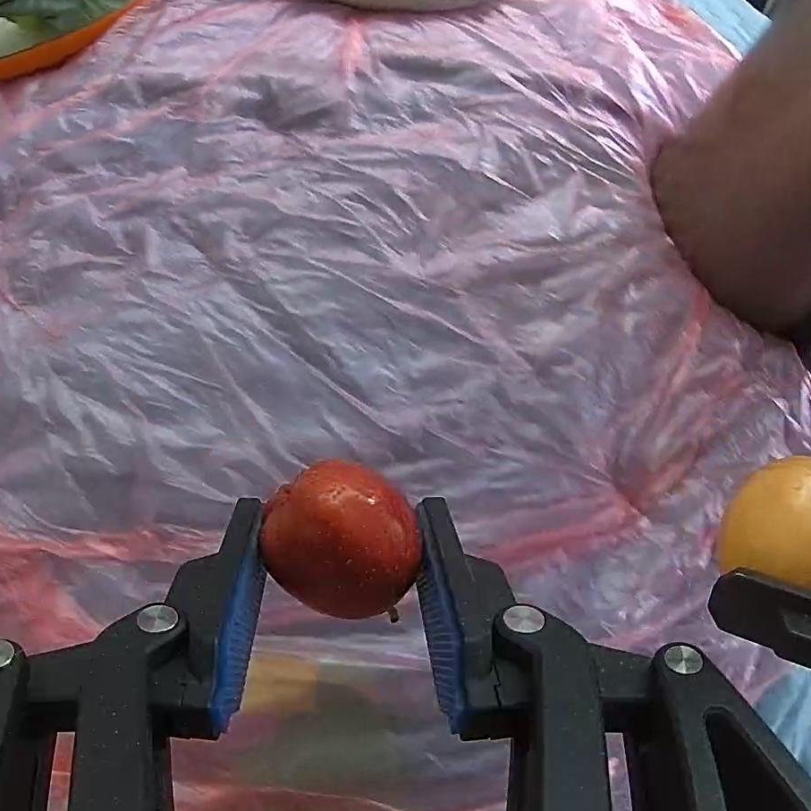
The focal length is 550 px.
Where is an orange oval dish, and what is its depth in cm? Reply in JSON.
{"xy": [46, 54], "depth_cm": 23.8}
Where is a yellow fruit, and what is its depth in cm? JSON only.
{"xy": [791, 522], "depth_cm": 10.2}
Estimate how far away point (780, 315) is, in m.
0.218
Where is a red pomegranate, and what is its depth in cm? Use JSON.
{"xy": [340, 543], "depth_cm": 9.6}
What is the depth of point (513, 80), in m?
0.252
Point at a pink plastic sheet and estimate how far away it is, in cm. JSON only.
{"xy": [12, 333], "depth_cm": 18.1}
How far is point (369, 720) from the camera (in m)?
0.145
